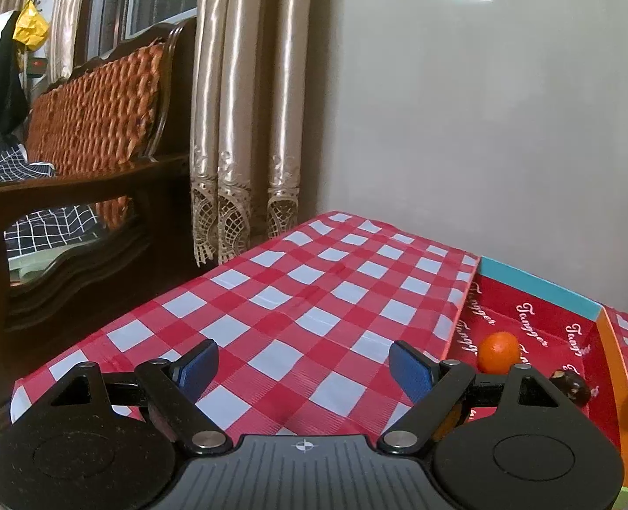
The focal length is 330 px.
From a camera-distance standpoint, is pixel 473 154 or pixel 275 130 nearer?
pixel 473 154

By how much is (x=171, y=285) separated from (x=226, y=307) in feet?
1.56

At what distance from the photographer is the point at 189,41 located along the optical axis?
55.0 cm

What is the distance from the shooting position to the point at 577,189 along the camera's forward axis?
0.39 m

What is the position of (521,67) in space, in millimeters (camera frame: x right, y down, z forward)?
(326, -296, 374)

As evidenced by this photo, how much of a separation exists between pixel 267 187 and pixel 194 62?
0.969 ft

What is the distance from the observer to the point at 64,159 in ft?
2.83

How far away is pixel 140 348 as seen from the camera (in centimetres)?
23.4

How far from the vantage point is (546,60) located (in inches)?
13.56

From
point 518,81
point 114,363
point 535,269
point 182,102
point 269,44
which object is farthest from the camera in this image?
point 182,102

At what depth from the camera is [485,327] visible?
303 millimetres

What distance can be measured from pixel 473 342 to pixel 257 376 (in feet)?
0.66

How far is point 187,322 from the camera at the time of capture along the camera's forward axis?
27.3 centimetres

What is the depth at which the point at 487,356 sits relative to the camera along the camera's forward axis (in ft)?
0.75

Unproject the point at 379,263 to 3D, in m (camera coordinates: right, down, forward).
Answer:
(0.083, 0.011, 0.410)

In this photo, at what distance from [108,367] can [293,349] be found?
152 millimetres

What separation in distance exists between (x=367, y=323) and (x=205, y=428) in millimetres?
250

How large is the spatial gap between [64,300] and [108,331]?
14.62 inches

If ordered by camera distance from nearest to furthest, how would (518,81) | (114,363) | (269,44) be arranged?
(114,363), (518,81), (269,44)

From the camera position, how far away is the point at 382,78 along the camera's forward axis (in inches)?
19.92

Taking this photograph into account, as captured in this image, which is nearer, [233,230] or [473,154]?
[473,154]

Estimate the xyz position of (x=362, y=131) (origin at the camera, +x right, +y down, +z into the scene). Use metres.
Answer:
(0.088, -0.225, 0.562)
